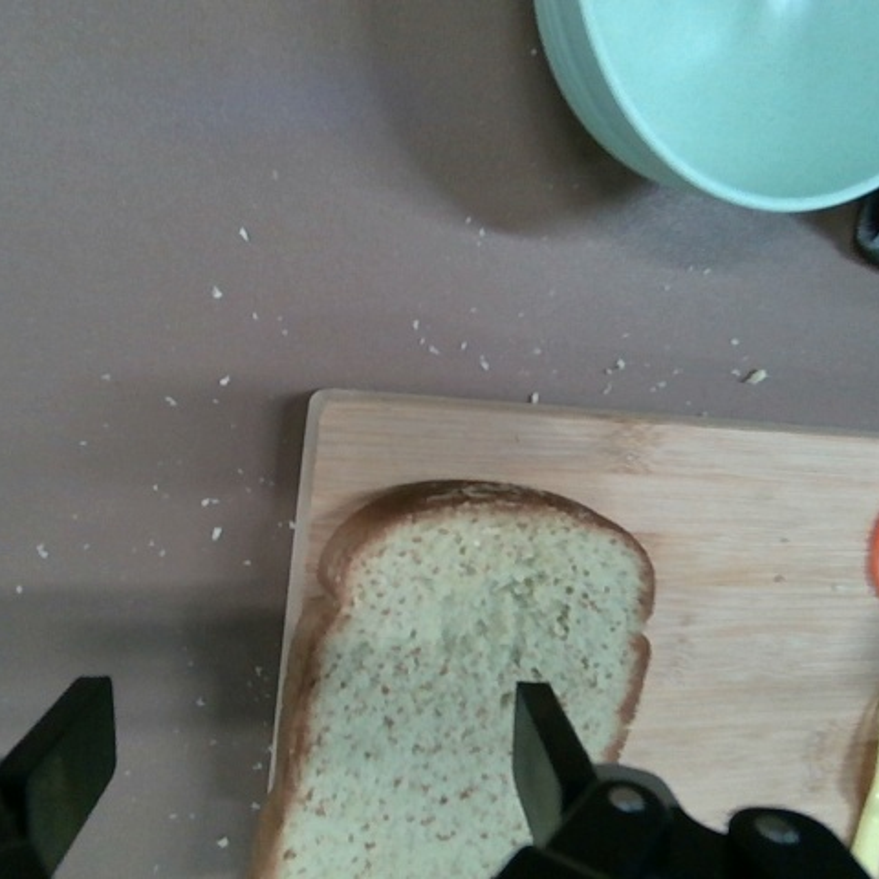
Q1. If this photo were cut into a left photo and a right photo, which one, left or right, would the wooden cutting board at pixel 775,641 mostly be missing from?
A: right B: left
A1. B

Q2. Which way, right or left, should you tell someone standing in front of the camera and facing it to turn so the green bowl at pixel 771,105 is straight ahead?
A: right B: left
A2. B

